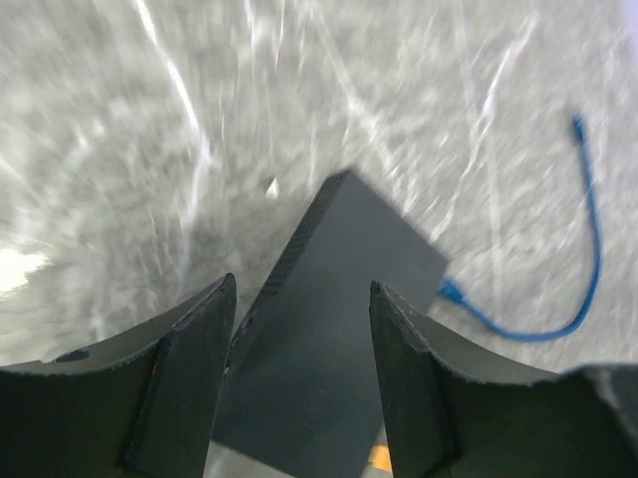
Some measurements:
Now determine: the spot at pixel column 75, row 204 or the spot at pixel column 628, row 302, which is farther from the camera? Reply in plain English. Looks like the spot at pixel column 628, row 302.
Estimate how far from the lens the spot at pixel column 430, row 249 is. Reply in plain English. The spot at pixel column 430, row 249 sits about 10.0 inches away.
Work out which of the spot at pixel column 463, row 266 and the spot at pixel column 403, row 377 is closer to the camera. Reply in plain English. The spot at pixel column 403, row 377, by the look of it.
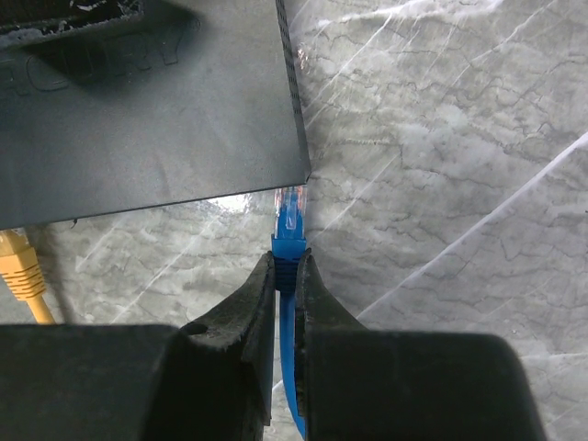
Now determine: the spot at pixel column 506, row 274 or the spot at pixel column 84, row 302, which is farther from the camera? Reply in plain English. Looks like the spot at pixel column 84, row 302.
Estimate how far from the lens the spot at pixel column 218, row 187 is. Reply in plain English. The spot at pixel column 218, row 187 sits about 4.8 inches away.
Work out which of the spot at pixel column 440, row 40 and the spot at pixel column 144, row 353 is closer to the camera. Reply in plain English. The spot at pixel column 144, row 353, by the look of it.
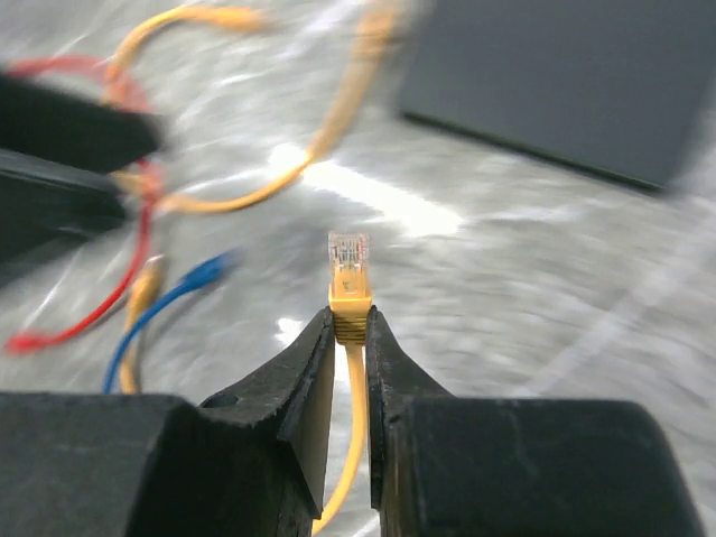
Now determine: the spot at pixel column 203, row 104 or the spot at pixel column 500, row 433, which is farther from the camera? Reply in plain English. Looks like the spot at pixel column 203, row 104.
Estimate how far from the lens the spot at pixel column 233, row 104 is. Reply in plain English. The spot at pixel column 233, row 104 sits about 12.2 inches away.
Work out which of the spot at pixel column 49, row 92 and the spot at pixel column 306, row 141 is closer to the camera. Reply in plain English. The spot at pixel column 49, row 92, by the look of it.
